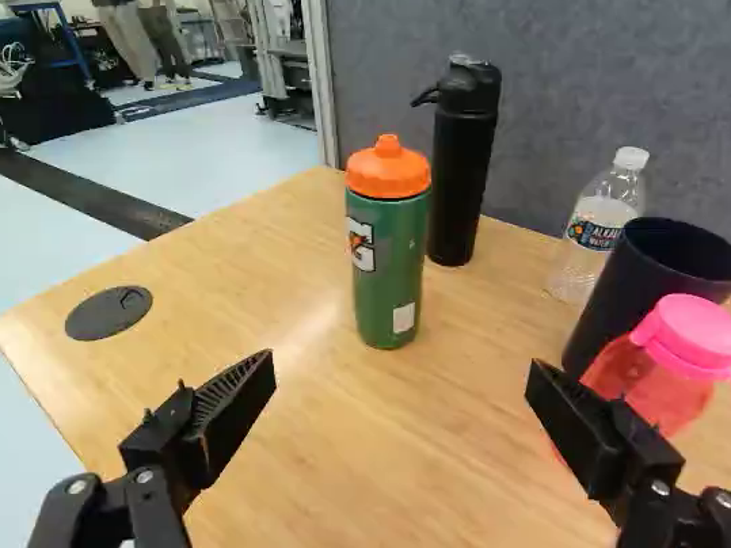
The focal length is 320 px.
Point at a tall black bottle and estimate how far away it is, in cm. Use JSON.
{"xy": [464, 94], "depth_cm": 33.8}
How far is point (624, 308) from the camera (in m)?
0.26
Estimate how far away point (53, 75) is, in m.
2.64
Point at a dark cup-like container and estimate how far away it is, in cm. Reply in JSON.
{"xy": [642, 273], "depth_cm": 23.8}
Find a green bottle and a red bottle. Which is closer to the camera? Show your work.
Green bottle: at (385, 175), depth ~ 23.7 cm
Red bottle: at (666, 365), depth ~ 18.5 cm
Compare the depths: 18.5 < 23.7
Answer: red bottle
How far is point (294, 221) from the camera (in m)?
0.56
